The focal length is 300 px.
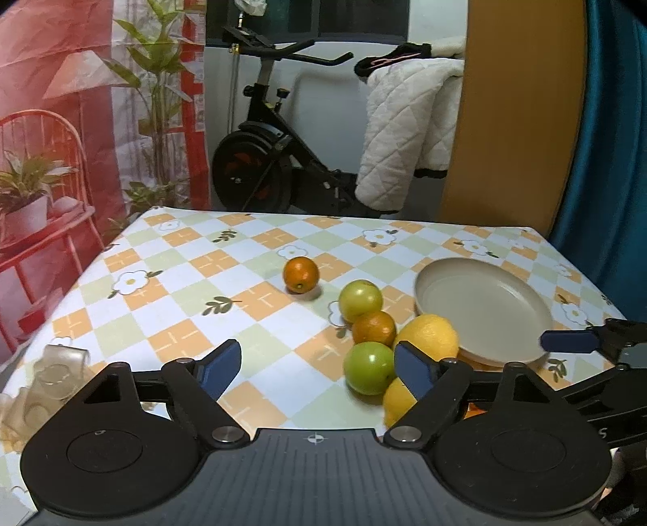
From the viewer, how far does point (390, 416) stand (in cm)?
20.2

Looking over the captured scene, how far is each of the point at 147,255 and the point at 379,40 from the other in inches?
51.33

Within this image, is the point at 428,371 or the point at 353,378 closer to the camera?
the point at 428,371

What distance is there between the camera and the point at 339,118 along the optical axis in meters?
1.284

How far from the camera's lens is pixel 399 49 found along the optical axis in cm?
81.6

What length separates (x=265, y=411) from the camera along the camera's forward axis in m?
0.230

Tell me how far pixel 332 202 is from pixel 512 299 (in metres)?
0.903

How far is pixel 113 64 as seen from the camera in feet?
1.823

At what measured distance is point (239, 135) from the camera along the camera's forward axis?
1207mm

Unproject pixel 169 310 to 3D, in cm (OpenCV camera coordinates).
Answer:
(-17.1, 4.3, 32.0)

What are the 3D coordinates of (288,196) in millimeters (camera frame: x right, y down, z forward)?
(-122, -333, 1281)

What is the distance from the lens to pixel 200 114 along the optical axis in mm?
941

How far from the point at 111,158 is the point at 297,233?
0.674 metres

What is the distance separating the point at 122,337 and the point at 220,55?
1537 millimetres

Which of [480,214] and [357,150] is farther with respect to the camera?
[357,150]

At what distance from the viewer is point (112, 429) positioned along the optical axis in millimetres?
52

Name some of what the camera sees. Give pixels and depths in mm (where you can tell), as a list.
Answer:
- exercise bike [267, 162]: 1205 mm
- yellow-green fruit [360, 300]: 301 mm
- red printed backdrop [61, 101]
- white quilt [409, 134]: 763 mm
- wooden panel [514, 113]: 512 mm
- green fruit [369, 373]: 228 mm

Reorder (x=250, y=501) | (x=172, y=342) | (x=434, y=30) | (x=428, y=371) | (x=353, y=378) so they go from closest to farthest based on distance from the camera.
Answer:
(x=250, y=501) < (x=428, y=371) < (x=353, y=378) < (x=172, y=342) < (x=434, y=30)
